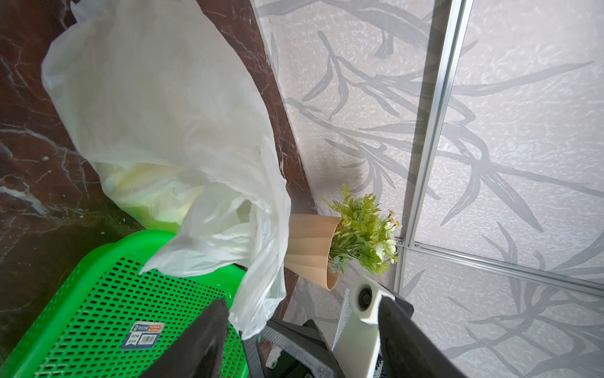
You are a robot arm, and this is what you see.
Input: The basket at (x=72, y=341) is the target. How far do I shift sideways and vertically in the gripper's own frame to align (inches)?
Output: It's 10.8in to the left and 7.1in down.
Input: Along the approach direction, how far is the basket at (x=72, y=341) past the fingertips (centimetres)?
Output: It's 8.6cm.
